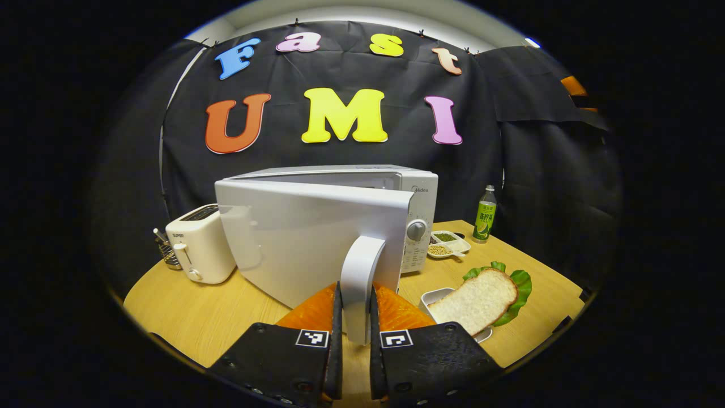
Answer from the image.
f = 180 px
Operator: I need to know which of the green bottle @ <485, 216> and the small white tray @ <436, 296> is farther from the camera. Return JSON.
Robot: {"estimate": "green bottle"}
Operator: the depth at the white microwave @ <416, 187>? (Unit: centimeters) Return JSON.
Robot: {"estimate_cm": 29}
Operator: What's the spatial distance between point <321, 201> and the small white tray @ <436, 296>? (Unit: centimeters) Return JSON.
Robot: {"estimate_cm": 26}
Operator: Guess how far point <268, 293> is from the lens. (Unit: centimeters) Return JSON.
Robot: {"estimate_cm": 25}
